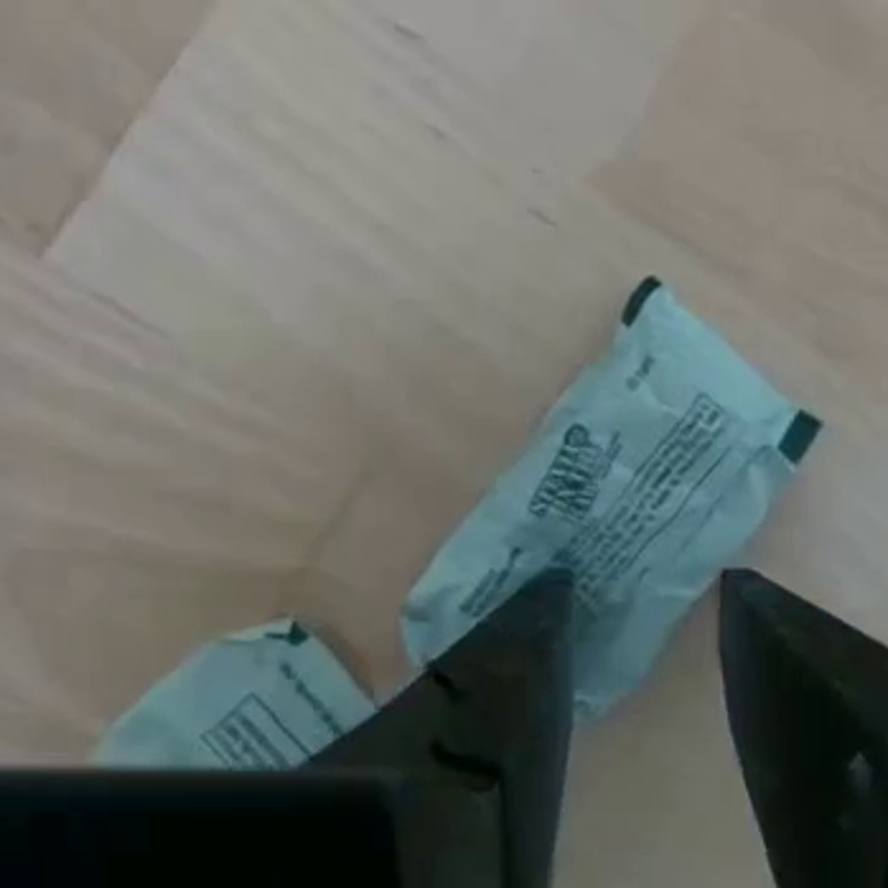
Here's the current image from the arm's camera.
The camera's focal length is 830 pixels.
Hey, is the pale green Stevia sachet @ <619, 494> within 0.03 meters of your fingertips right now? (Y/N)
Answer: Y
